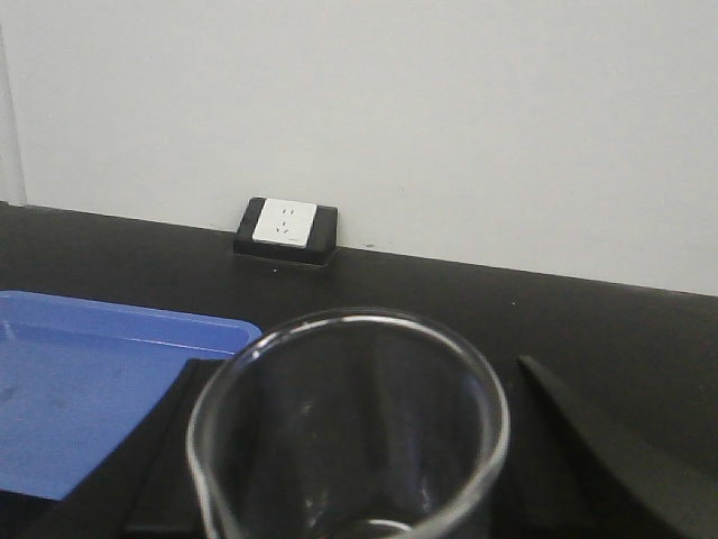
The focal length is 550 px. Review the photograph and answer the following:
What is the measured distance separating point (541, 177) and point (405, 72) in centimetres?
25.9

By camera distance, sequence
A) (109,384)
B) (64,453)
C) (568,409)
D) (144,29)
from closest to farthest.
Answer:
(568,409) < (64,453) < (109,384) < (144,29)

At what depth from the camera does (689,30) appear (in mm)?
745

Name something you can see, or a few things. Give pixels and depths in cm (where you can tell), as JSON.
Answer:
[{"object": "white socket", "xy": [285, 221], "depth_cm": 87.8}, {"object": "black bench", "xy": [628, 327], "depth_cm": 73.2}, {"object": "pale wall", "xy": [449, 113], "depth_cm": 83.3}, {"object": "blue tray", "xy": [135, 314], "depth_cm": 61.0}, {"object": "beaker", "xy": [350, 444]}]

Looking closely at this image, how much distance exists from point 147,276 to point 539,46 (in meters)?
0.635

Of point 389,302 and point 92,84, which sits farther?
point 92,84

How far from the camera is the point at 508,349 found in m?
0.660

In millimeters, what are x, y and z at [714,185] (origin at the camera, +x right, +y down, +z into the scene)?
(514, -96, 804)

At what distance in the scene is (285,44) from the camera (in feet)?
2.755

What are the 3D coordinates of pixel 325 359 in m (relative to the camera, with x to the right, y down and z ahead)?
(-0.007, 0.023, 0.117)

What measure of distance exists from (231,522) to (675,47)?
0.868 m

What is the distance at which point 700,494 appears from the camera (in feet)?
0.226

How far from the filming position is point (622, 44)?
2.508 feet

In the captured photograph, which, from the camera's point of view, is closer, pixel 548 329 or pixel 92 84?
pixel 548 329

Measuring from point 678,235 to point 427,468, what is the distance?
0.864 meters

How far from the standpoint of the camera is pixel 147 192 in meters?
0.961

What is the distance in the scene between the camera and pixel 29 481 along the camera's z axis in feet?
1.270

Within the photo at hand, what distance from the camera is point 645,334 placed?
0.719 m
